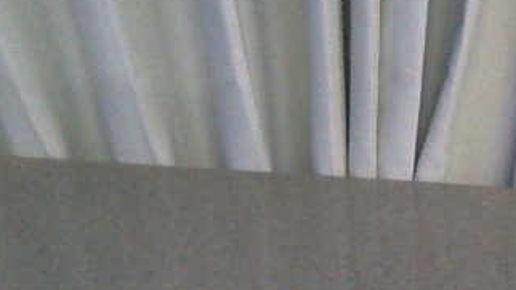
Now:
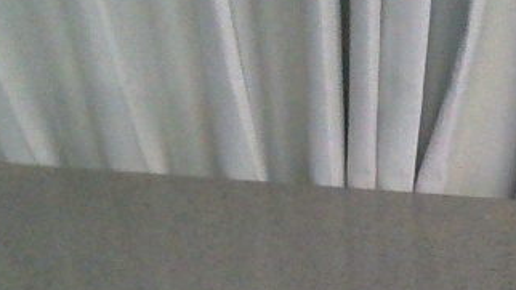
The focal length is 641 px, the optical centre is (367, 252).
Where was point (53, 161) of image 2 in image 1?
[63, 154]
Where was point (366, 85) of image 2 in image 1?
[366, 77]
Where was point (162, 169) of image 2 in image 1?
[169, 160]
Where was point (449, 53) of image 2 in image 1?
[446, 45]
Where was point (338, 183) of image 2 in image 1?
[340, 173]
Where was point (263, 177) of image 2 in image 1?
[267, 167]
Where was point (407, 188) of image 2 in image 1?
[407, 177]
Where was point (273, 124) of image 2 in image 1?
[276, 116]
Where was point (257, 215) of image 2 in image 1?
[261, 203]
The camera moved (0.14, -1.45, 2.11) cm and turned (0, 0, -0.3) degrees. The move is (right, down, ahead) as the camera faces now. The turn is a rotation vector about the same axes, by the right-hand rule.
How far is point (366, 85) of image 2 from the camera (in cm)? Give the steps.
Same point in image 1: (366, 77)
Lens distortion: small
Corrected for the turn = (366, 77) rotated by (0, 0, 0.3) degrees = (367, 77)
Parallax in y = 77 - 85 = -8 px, too small to triangulate
Estimated depth ≈ 60.3 cm
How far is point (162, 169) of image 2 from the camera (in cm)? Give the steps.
Same point in image 1: (169, 160)
Lens distortion: small
Corrected for the turn = (169, 160) rotated by (0, 0, 0.3) degrees = (169, 159)
Parallax in y = 159 - 169 = -10 px
Pixels from centre = 159 - 252 = -93 px
Depth = (focal length · move down - pixels from centre · move ahead) / parallax = (641 · (-1.45) - (-93) · 2.11) / (-10) = (-929.45 - (-196.23)) / (-10) = -733.22 / (-10) = 73.3 cm
